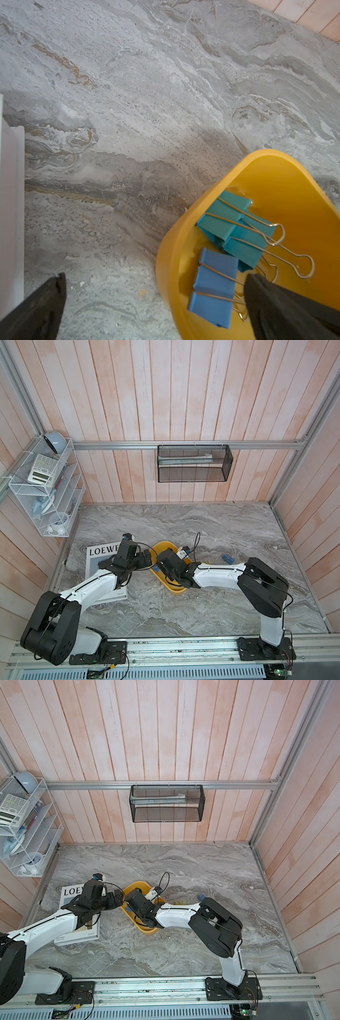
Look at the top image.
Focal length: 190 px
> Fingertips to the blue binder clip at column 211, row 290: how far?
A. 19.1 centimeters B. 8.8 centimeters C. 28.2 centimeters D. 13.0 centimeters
B. 8.8 centimeters
